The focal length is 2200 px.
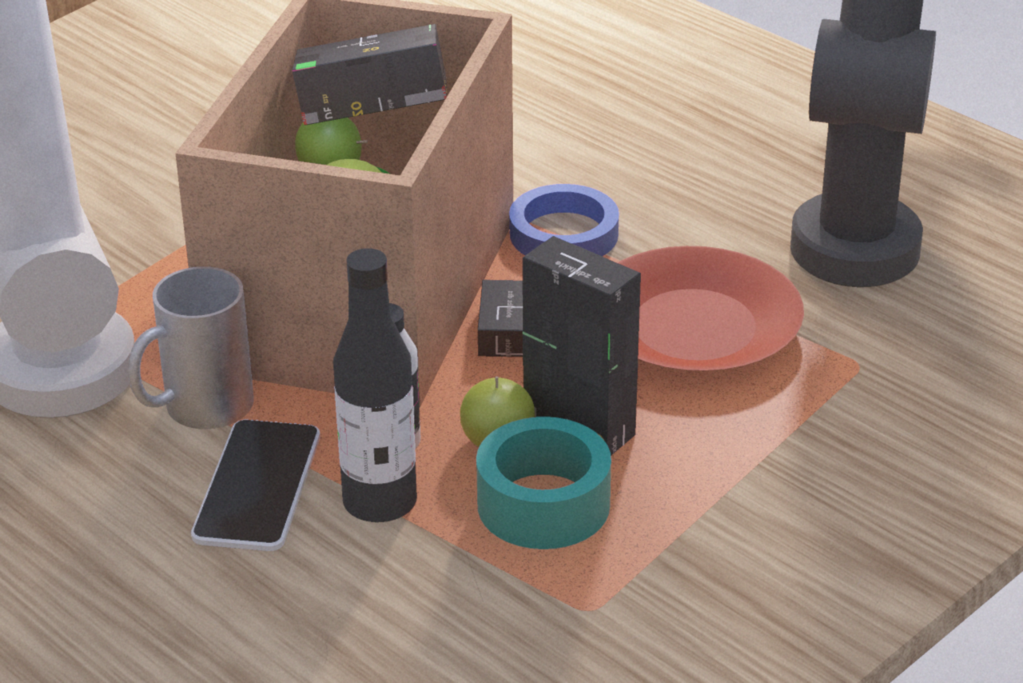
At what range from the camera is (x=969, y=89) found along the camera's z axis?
3896mm

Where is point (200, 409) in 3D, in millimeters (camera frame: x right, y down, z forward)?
(-259, 57, 1829)

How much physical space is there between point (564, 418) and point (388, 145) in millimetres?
390

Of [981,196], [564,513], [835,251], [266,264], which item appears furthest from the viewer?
[981,196]

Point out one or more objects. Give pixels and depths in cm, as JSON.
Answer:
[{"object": "bottle", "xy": [374, 399], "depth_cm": 167.0}, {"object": "mug", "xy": [198, 349], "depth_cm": 179.2}]

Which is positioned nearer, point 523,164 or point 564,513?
point 564,513

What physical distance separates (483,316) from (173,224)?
14.12 inches

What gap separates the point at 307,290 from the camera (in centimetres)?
182.2

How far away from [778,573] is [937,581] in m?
0.12

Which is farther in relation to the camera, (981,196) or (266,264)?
(981,196)

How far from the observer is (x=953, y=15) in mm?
4120

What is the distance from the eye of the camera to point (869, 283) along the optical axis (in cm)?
199.5

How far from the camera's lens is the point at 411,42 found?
6.263 ft

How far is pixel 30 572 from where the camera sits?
1699 mm

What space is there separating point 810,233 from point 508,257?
0.28 m

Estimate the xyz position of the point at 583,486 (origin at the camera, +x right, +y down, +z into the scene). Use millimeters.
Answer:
(56, 112, 1702)

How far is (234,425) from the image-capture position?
1.83 meters

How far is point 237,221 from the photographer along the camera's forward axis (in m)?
1.80
